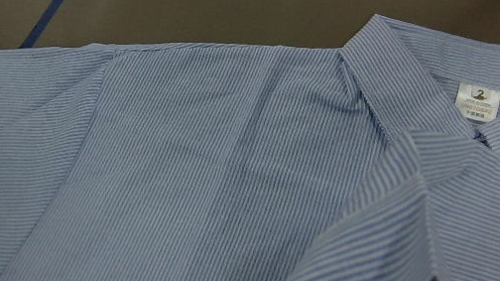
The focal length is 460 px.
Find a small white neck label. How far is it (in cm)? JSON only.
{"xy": [477, 102], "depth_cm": 30.7}
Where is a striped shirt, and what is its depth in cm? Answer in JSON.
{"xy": [133, 195], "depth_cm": 31.6}
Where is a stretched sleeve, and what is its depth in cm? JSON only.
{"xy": [1, 117], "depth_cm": 35.3}
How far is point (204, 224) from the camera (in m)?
0.297
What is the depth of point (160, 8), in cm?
38.4
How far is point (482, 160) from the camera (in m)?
0.286
